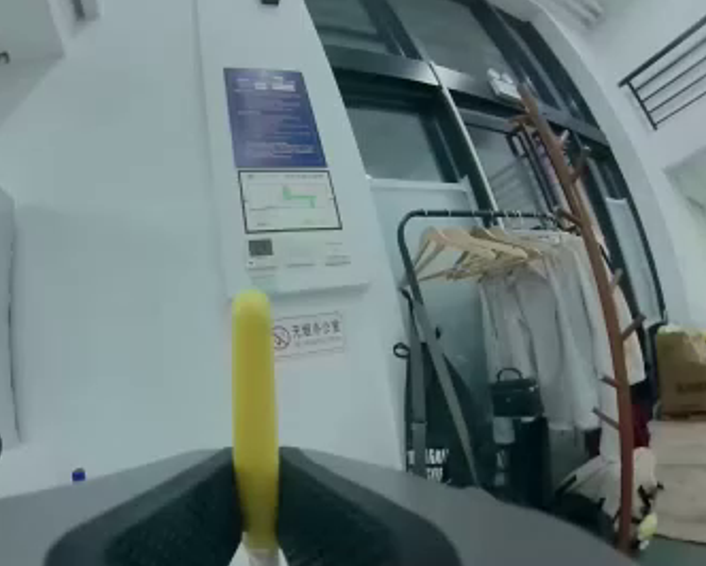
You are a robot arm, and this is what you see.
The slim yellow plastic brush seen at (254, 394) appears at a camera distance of 9.1 cm.
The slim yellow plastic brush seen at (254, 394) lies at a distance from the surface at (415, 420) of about 83.4 cm.
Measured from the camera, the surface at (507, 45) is 301.9 cm away.
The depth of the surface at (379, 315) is 99.2 cm.
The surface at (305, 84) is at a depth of 111.5 cm.
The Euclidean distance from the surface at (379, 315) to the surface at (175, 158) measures 79.9 cm.
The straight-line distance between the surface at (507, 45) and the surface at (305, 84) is 321.1 cm.
